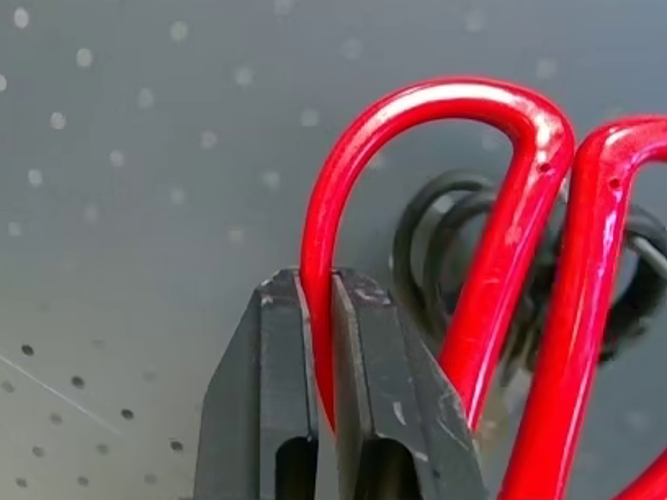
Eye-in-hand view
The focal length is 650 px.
point (537, 419) camera depth: 10.8 cm
point (26, 33) depth estimate: 19.7 cm
sensor-to-point (174, 406) distance: 24.6 cm
dist point (473, 188) to point (452, 61): 3.9 cm
d(point (404, 268), point (537, 419)): 7.7 cm
depth at point (452, 61): 18.4 cm
